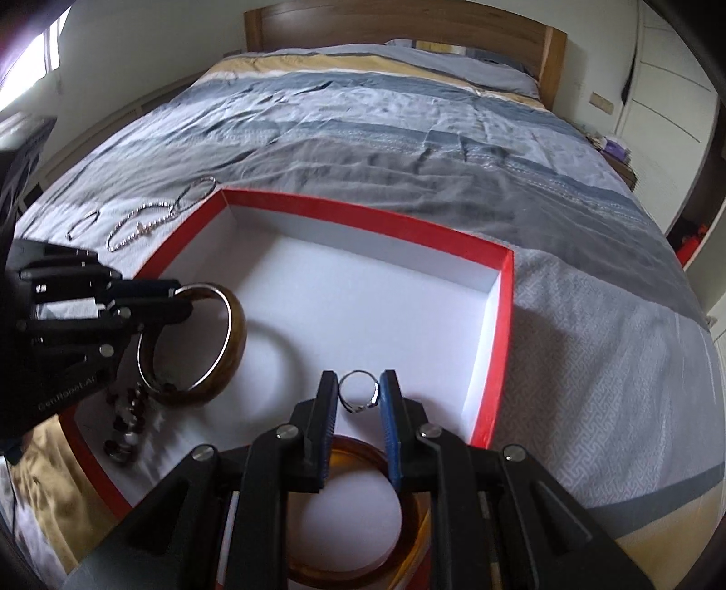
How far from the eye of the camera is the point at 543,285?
0.550ft

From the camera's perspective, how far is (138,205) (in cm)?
24.8

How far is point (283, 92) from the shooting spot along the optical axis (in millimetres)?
570

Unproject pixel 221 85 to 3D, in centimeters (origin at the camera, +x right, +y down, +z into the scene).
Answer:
(-58.7, -93.7, 79.6)

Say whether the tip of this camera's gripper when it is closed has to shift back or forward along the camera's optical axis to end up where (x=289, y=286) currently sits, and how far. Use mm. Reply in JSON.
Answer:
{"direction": "forward", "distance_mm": 39}

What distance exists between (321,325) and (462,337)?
3.07 inches

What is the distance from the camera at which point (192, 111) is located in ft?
1.813

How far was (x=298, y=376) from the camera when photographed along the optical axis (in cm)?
13.7

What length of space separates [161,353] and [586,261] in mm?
340

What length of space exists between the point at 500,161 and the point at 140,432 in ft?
1.484

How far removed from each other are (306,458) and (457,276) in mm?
130

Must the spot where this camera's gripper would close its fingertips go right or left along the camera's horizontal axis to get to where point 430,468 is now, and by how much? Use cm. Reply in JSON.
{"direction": "right", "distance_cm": 1.9}

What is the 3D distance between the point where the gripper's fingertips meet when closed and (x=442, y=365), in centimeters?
4.3

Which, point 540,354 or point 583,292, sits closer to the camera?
point 540,354

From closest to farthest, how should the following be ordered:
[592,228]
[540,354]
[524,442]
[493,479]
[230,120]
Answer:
[493,479]
[524,442]
[540,354]
[592,228]
[230,120]

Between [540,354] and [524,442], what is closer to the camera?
[524,442]

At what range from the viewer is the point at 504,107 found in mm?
580

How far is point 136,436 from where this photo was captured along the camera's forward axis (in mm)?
109

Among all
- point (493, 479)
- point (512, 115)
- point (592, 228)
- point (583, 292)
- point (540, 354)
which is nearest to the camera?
point (493, 479)

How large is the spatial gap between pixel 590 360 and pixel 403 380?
5.05 inches

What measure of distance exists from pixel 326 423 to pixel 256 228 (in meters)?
0.161

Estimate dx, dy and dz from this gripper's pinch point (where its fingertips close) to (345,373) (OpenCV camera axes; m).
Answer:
(-0.008, -0.003, 0.008)

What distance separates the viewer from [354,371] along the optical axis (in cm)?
13.7

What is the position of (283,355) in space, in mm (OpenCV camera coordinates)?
(-40, 27, 143)

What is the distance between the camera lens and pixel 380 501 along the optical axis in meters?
0.101

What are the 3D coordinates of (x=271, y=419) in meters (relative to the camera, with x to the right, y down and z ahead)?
(-0.043, 0.056, 0.124)

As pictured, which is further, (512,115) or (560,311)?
(512,115)
